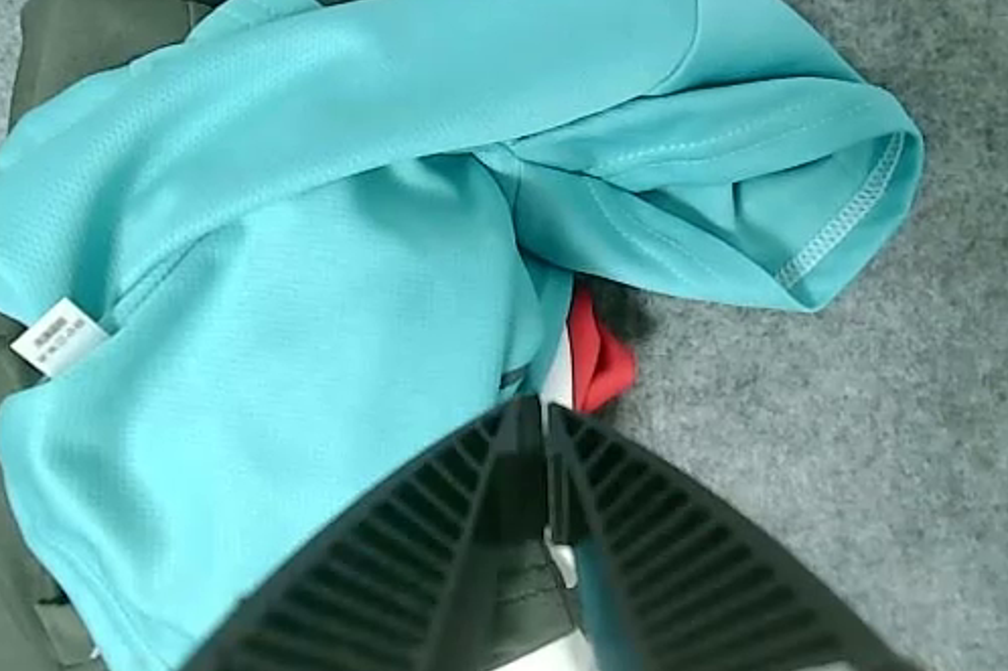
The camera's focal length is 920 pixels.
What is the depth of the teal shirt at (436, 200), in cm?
20.6
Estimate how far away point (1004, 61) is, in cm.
25.4
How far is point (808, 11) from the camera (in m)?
0.257
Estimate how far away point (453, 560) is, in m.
0.098
